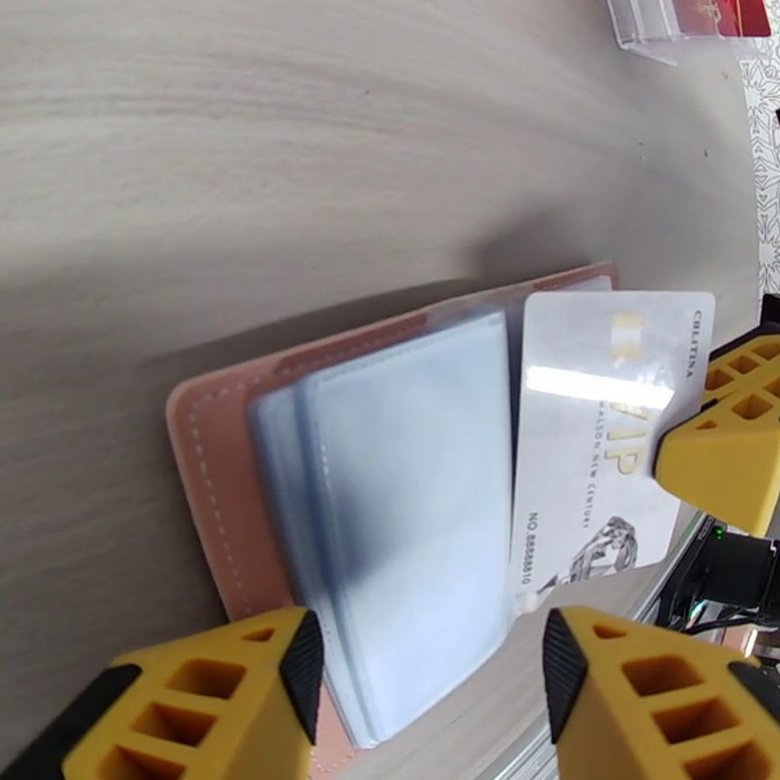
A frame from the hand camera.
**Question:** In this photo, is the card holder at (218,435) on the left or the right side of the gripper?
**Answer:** left

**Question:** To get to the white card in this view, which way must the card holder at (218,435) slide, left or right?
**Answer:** right

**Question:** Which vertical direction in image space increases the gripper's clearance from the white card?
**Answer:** down

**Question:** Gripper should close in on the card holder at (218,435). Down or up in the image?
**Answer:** up

